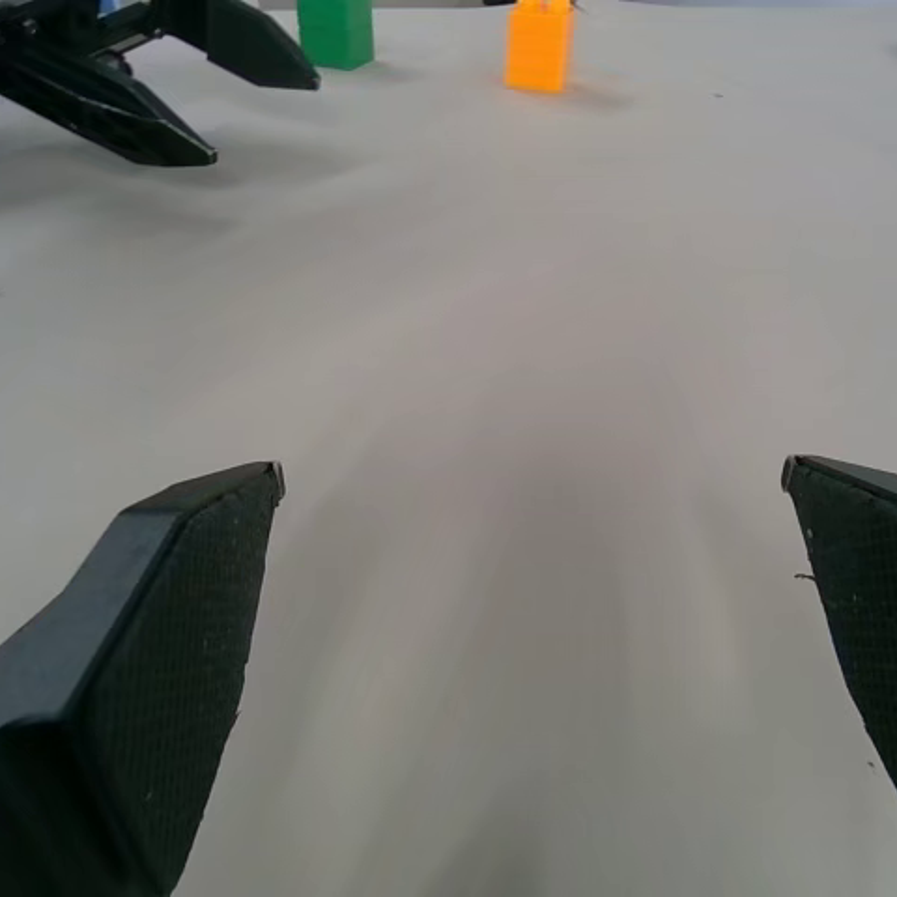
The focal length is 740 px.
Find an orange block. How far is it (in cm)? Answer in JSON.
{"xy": [548, 38], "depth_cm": 38.9}
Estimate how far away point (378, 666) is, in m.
0.124
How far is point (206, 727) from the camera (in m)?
0.075
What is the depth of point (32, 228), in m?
0.242
